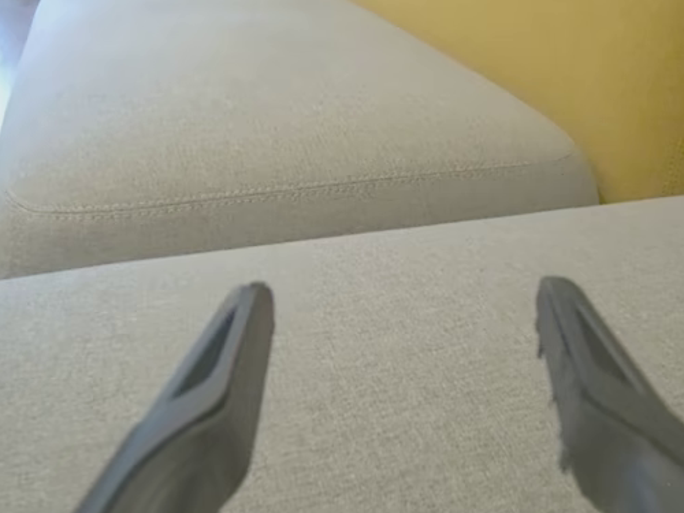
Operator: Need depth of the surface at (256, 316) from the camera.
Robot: It's roughly 99 mm from the lens.
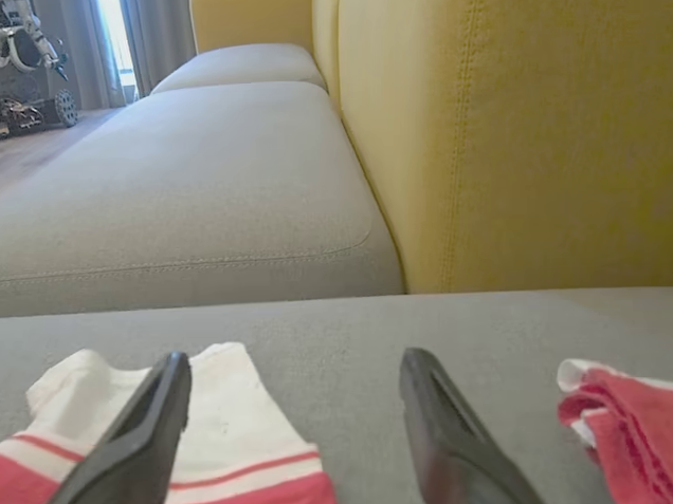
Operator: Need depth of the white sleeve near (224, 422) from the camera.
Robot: It's roughly 249 mm from the lens.
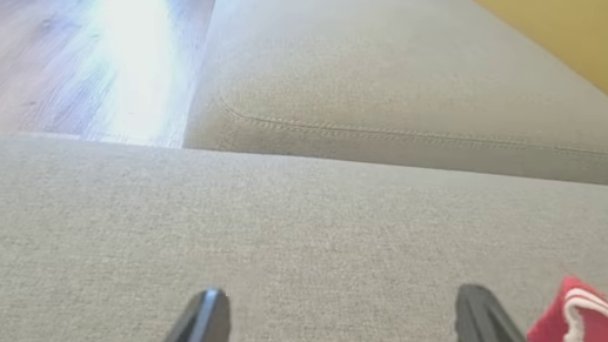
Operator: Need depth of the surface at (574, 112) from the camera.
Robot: It's roughly 681 mm from the lens.
